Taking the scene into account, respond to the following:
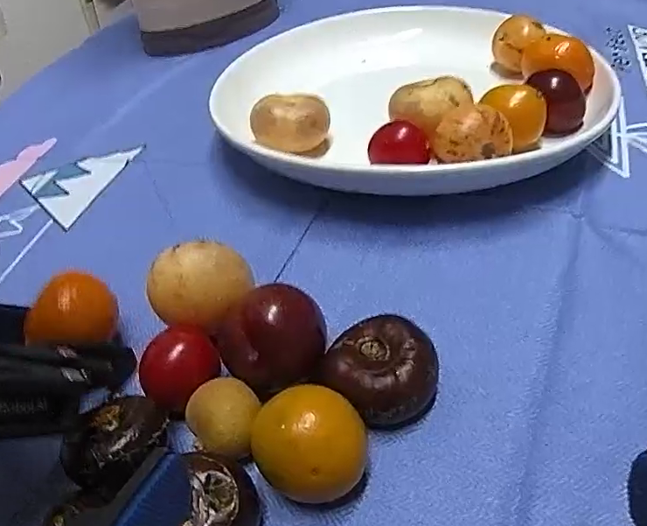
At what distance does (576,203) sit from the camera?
25.8 cm

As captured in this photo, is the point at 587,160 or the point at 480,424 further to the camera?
the point at 587,160

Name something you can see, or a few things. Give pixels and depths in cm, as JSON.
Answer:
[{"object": "plate", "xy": [285, 61], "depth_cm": 39.3}, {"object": "orange", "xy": [71, 308], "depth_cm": 20.7}]

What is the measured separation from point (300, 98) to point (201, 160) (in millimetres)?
84

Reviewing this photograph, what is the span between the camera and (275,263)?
25.8cm

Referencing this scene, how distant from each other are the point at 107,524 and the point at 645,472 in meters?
0.106

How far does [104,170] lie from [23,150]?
13.5 centimetres

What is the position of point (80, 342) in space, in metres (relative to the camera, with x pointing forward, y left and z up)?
(0.197, 0.097, -0.029)

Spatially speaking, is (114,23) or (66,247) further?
(114,23)

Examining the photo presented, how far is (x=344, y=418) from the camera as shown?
16.0 centimetres

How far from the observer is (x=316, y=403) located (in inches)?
6.37

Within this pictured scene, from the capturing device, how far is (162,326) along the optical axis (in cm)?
24.2

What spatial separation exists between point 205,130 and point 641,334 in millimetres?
307

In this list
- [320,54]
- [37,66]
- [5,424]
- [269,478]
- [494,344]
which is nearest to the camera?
[5,424]

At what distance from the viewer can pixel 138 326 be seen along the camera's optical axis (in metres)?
0.245

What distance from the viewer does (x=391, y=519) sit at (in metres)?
0.161

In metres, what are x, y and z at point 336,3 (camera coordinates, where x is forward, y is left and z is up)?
(0.551, -0.006, 0.288)

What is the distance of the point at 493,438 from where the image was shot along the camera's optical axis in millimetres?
175
